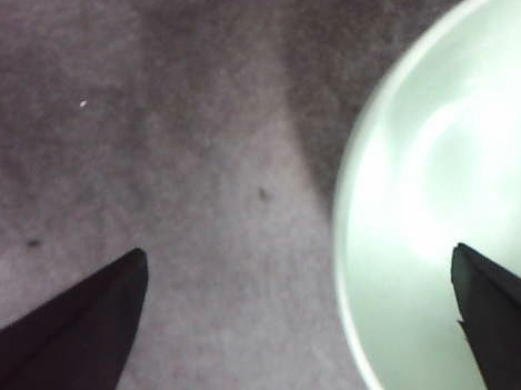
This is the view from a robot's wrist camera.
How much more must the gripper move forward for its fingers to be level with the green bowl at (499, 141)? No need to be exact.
approx. 5cm
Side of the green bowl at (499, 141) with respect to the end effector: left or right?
right
